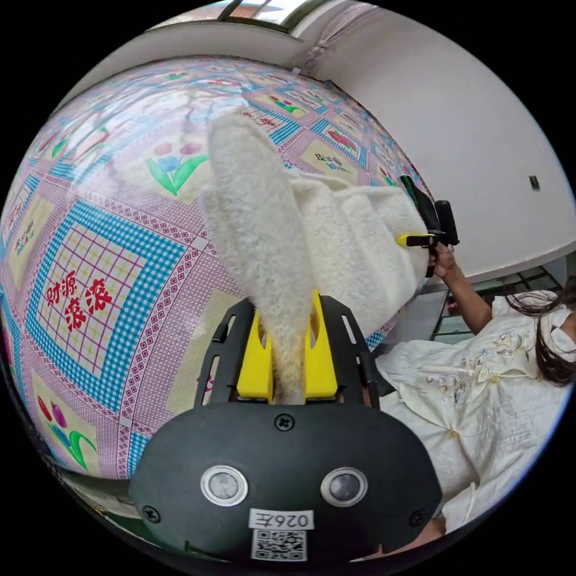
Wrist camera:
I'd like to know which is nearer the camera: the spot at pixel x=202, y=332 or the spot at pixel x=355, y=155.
the spot at pixel x=202, y=332
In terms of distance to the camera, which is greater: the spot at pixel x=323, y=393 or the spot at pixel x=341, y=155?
the spot at pixel x=341, y=155
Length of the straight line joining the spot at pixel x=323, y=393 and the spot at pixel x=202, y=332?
193 mm
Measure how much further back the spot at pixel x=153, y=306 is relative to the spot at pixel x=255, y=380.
111 mm
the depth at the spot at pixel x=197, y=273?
212 mm
